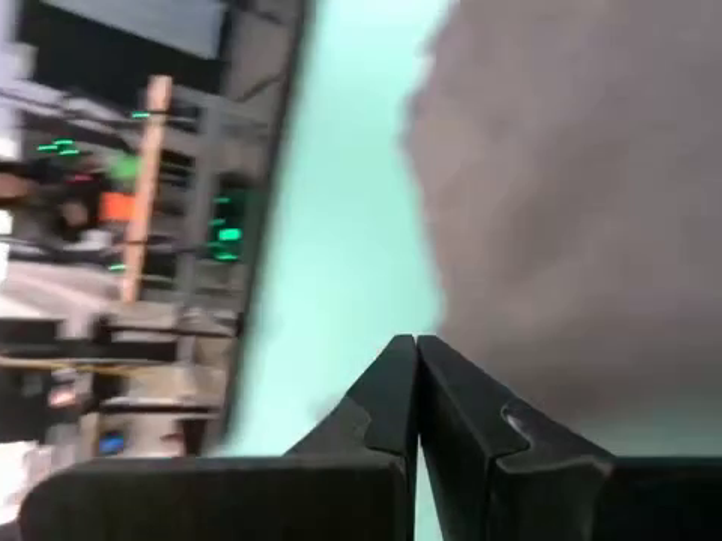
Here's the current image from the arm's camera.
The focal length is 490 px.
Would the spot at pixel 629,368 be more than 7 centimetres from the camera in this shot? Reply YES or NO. YES
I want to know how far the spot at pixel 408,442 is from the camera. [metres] 0.065
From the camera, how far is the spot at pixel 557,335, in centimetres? 18.0
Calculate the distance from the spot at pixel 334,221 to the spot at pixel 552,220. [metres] 0.231
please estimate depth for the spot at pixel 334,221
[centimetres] 39.8
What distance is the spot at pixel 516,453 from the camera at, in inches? 2.3
